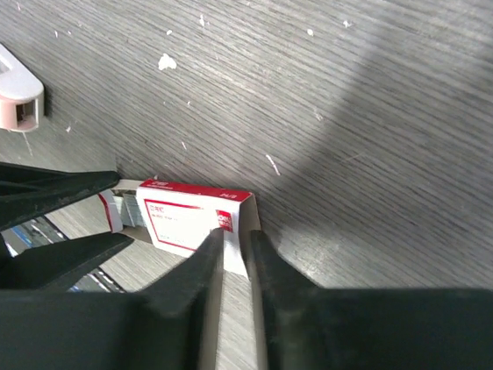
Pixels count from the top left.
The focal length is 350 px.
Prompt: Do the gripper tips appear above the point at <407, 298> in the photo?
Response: yes

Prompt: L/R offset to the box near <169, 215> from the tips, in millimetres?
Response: 33 to the left

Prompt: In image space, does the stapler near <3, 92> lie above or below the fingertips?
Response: above

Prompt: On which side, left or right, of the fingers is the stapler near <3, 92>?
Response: left

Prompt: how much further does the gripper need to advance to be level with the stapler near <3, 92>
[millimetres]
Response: 90

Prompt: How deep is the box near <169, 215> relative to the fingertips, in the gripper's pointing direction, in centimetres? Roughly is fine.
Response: 2

